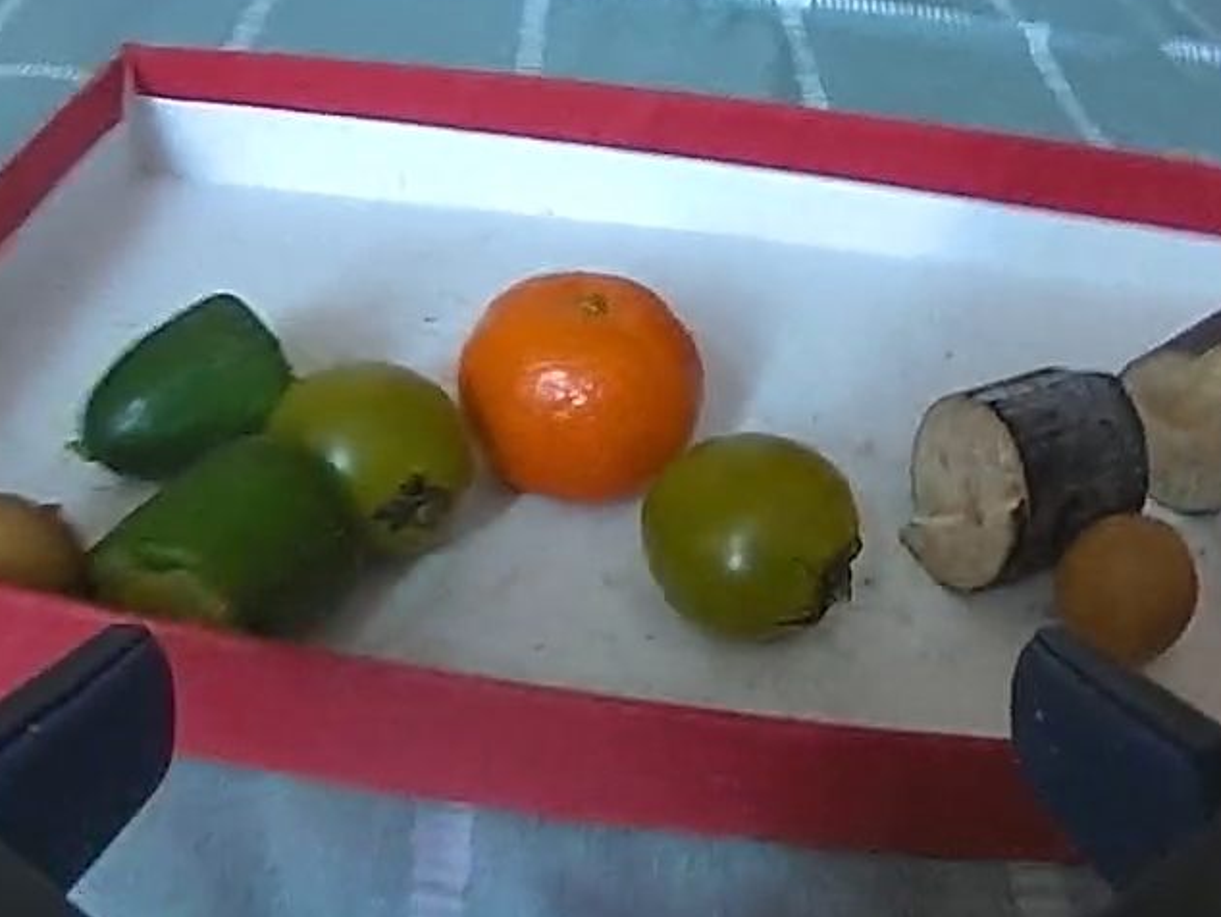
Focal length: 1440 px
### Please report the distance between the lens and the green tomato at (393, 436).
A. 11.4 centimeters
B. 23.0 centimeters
B

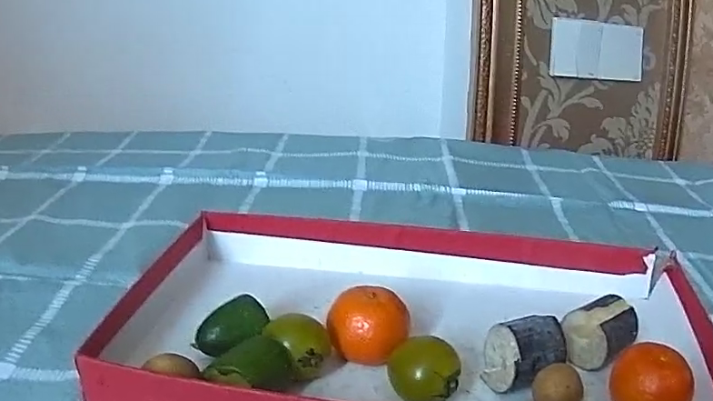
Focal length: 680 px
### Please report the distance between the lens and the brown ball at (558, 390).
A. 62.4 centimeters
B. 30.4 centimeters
B

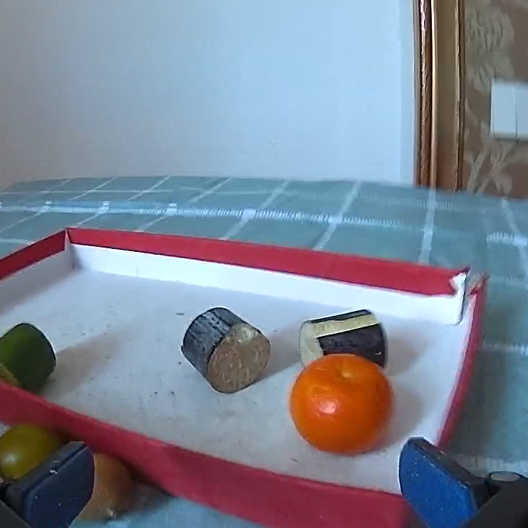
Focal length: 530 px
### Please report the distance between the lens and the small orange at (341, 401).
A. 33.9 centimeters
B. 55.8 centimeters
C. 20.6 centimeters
C

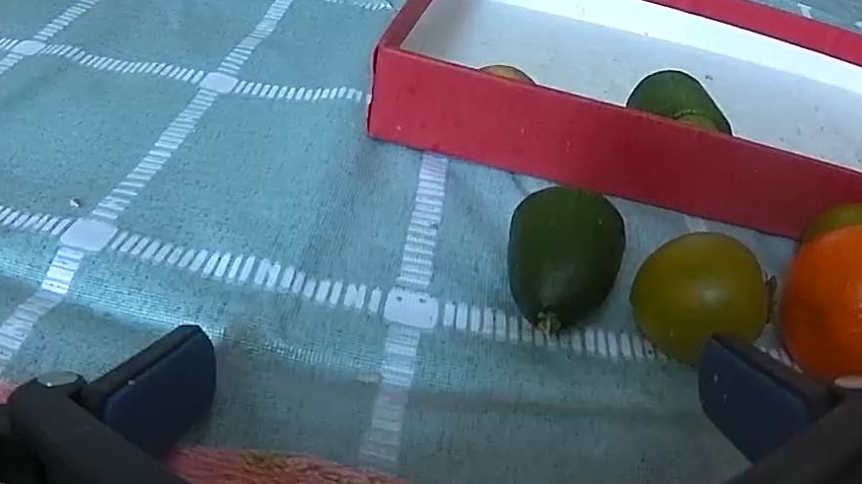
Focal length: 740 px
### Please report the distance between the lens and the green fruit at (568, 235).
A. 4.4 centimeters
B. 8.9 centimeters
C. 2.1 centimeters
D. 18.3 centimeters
D

